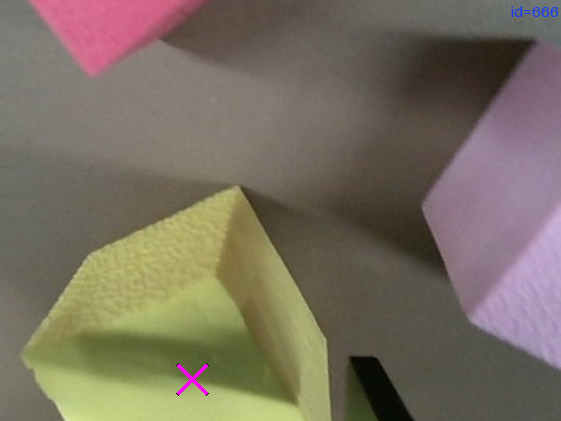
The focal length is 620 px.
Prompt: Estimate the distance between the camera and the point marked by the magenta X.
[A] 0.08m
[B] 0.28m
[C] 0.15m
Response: [C]

